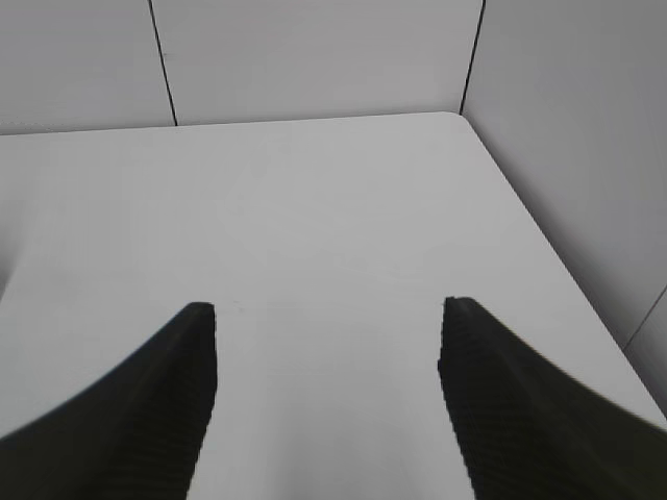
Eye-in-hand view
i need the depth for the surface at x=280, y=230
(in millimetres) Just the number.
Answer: 518
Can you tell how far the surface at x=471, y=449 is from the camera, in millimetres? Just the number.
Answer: 103
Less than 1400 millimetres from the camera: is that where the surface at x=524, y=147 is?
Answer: yes
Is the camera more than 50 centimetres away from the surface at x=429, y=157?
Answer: yes
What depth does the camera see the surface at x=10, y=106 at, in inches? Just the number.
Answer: 24
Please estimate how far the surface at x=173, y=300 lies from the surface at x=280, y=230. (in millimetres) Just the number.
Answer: 127
